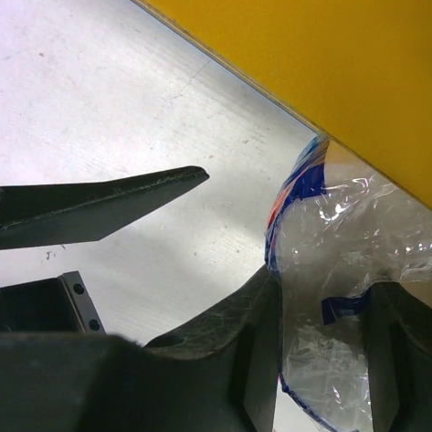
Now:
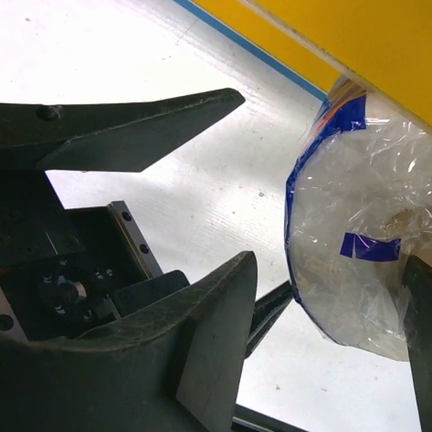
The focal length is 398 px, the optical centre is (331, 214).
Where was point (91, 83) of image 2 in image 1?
[101, 118]
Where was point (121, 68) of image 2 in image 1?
[132, 104]
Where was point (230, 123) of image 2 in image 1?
[238, 162]
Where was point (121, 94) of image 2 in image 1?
[130, 130]
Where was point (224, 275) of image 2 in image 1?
on the gripper
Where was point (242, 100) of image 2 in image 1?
moved
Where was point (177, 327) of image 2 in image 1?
on the gripper
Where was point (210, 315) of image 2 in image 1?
on the gripper
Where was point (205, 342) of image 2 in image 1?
on the gripper
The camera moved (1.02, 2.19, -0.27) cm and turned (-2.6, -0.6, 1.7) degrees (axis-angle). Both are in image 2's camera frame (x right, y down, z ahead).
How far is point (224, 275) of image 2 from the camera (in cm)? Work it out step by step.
In image 1: it moves with the camera, so can't triangulate
Estimated depth ≈ 11.9 cm
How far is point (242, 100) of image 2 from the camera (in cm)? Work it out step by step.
In image 1: it moved, so can't triangulate
Estimated depth ≈ 19.6 cm
